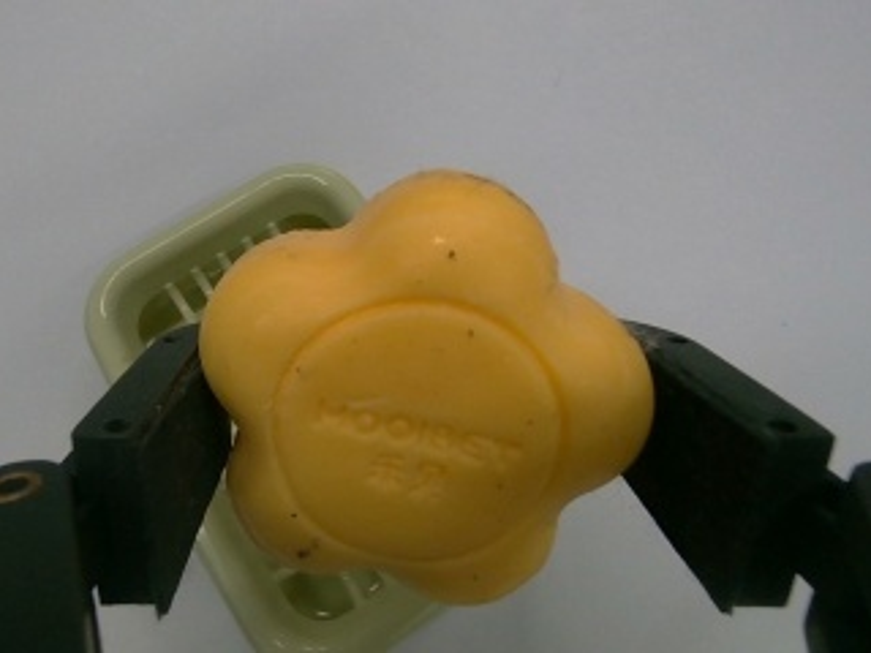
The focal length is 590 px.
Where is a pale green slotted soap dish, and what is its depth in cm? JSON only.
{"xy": [352, 610], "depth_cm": 13.8}
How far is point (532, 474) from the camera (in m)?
0.07
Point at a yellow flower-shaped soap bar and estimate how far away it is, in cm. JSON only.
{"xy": [431, 382], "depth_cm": 6.9}
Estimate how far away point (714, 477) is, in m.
0.07
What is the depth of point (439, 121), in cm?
21.0
